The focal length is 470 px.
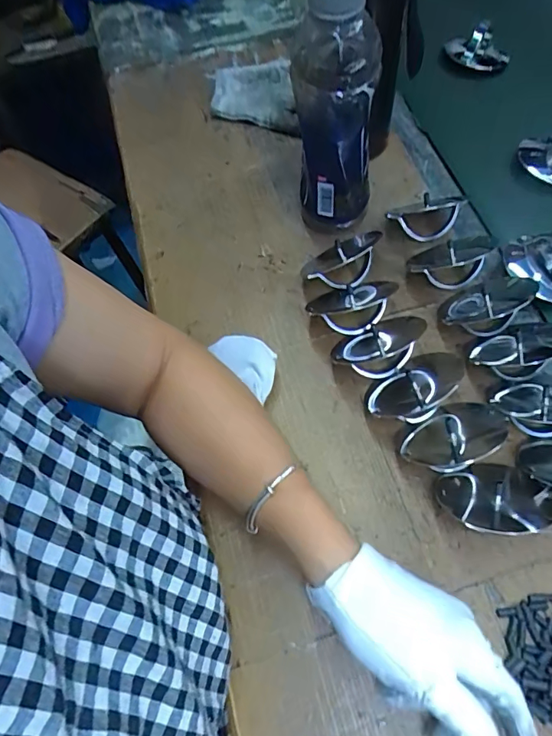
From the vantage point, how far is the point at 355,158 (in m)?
0.424

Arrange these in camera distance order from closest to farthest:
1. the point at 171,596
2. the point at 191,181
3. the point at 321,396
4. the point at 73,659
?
1. the point at 73,659
2. the point at 171,596
3. the point at 321,396
4. the point at 191,181

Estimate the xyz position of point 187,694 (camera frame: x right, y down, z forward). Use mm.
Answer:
(-46, 172, 244)

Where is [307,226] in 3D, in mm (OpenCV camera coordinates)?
(35, -149, 511)

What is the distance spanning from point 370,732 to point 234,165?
0.563 meters

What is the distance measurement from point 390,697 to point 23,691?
0.209m

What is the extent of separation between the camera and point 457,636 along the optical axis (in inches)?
10.19

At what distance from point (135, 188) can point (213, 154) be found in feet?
0.328

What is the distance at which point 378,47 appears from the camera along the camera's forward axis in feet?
1.190

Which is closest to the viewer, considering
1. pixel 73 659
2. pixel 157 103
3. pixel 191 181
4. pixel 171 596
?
pixel 73 659

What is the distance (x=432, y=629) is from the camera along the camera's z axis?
0.262m

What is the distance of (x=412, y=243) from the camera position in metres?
0.475

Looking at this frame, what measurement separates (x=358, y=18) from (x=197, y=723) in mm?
454

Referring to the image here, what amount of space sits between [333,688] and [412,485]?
15.4cm

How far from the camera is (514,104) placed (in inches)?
25.60

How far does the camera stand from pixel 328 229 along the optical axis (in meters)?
0.493

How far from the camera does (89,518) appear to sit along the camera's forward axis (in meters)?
0.235

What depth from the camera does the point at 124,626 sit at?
8.87 inches

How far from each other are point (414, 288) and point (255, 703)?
0.373 meters

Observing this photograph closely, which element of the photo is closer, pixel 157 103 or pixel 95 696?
pixel 95 696

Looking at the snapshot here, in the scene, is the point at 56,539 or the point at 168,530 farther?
the point at 168,530

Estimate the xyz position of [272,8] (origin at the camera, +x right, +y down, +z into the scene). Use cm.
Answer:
(-0.3, -56.0, 77.6)

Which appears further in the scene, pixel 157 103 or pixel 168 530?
pixel 157 103
